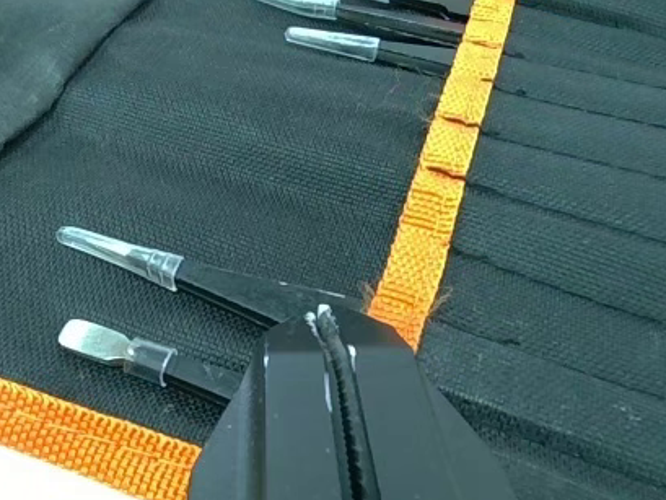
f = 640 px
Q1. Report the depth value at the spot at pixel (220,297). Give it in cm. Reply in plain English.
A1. From the lens, the spot at pixel (220,297) is about 11.1 centimetres away.

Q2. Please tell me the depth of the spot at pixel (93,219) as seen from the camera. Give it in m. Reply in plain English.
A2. The spot at pixel (93,219) sits 0.120 metres from the camera.

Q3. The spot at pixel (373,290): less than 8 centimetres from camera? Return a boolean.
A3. False

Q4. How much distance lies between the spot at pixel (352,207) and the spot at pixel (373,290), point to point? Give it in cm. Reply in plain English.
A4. As the crow flies, the spot at pixel (352,207) to the spot at pixel (373,290) is 2.0 centimetres.

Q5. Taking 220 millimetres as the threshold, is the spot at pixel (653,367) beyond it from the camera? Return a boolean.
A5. False

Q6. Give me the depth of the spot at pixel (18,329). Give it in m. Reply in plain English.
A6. The range from the camera to the spot at pixel (18,329) is 0.103 metres.

